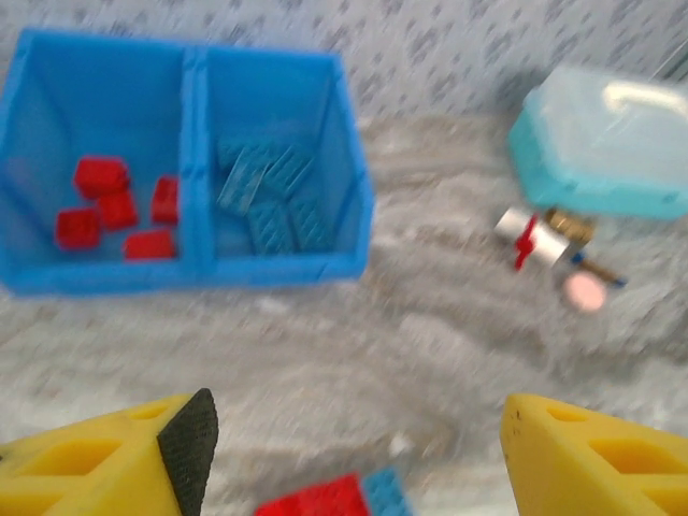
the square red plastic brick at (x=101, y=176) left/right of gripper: left
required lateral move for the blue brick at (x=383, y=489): right
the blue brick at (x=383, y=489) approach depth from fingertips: 16.1 centimeters
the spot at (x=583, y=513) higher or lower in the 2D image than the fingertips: lower
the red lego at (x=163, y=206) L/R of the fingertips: left
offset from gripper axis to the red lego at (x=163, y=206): 19.4 centimeters left / 6.5 centimeters down
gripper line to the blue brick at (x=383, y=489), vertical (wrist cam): 24.9 centimeters down
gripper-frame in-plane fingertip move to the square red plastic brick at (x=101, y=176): 25.1 centimeters left / 3.4 centimeters down
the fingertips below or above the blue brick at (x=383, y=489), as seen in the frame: above
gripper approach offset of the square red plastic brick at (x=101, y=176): 33.7 centimeters
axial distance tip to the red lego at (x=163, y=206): 33.8 centimeters
